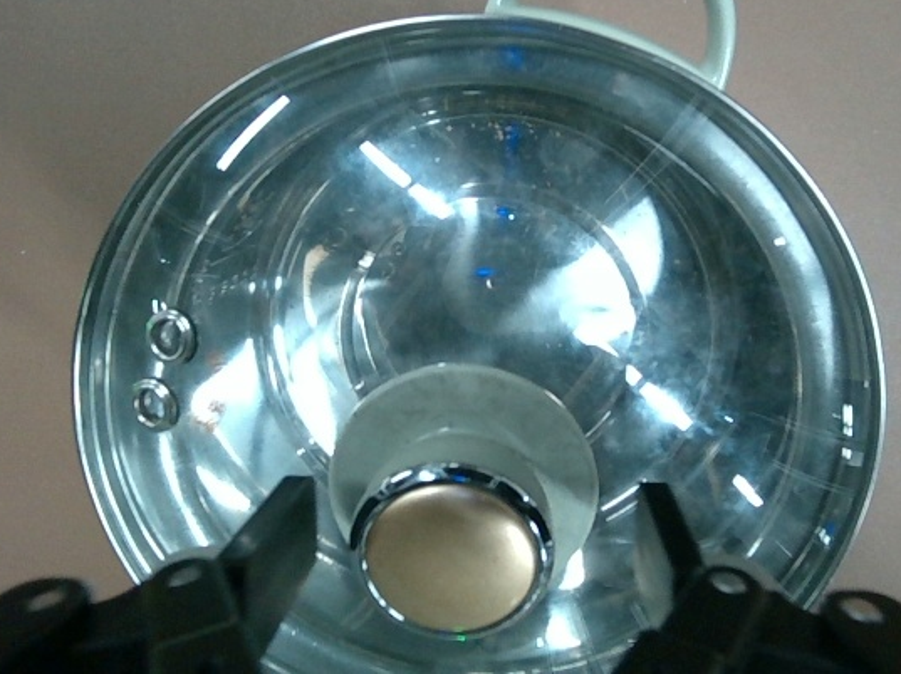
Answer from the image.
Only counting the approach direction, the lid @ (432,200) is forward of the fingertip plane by 52 mm.
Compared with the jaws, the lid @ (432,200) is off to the left.
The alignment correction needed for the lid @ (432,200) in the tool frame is 17 mm left and 83 mm up.
